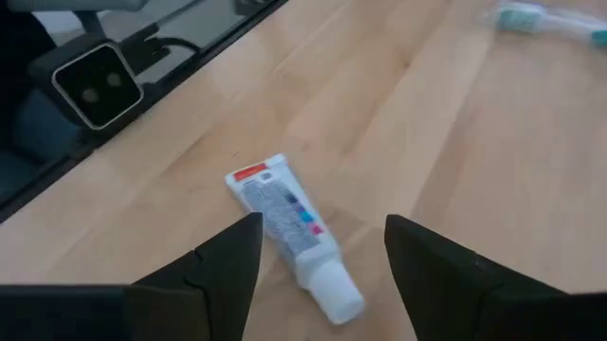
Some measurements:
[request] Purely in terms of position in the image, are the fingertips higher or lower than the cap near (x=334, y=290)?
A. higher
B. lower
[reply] A. higher
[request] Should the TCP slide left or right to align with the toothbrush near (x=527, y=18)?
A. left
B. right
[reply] B. right
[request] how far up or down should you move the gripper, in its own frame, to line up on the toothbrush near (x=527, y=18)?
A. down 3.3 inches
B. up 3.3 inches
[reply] B. up 3.3 inches
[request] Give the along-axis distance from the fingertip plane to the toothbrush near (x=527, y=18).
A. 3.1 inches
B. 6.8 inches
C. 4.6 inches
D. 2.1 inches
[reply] B. 6.8 inches
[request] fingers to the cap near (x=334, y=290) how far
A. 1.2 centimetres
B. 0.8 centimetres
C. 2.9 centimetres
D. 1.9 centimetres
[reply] C. 2.9 centimetres
